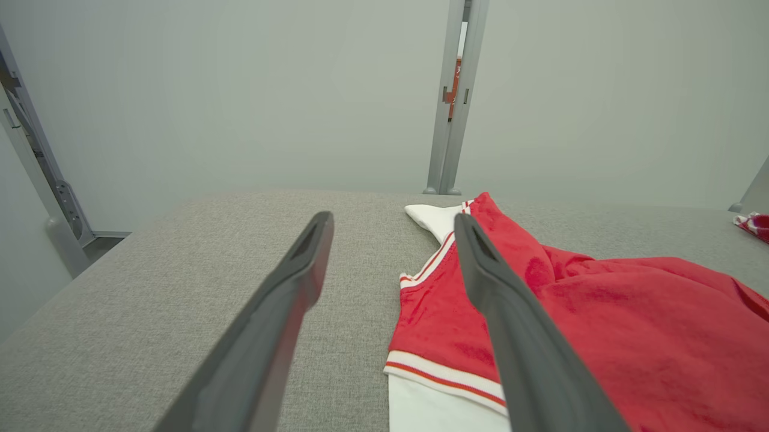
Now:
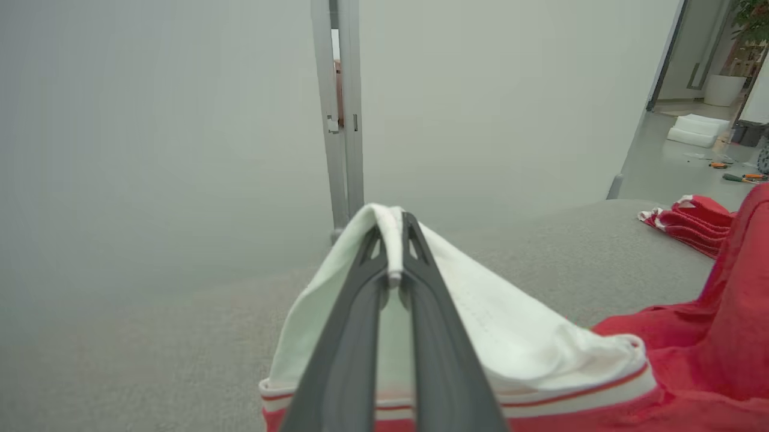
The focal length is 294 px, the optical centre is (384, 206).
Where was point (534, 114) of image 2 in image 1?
[647, 116]
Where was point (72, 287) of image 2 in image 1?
[231, 186]
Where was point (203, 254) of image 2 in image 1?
[323, 183]
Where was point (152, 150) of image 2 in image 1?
[310, 93]
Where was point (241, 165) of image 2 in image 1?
[367, 117]
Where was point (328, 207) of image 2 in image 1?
[426, 166]
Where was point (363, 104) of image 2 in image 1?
[477, 80]
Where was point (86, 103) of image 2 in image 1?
[276, 51]
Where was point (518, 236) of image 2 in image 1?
[599, 207]
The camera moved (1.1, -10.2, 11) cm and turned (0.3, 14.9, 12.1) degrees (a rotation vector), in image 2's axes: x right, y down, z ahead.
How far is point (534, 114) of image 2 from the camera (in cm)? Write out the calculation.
Match in image 1: (647, 116)
Lens distortion: too large to triangulate
Estimated depth ≈ 76.7 cm
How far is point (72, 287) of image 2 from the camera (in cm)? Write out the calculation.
Match in image 1: (231, 186)
Lens distortion: too large to triangulate
Estimated depth ≈ 53.8 cm
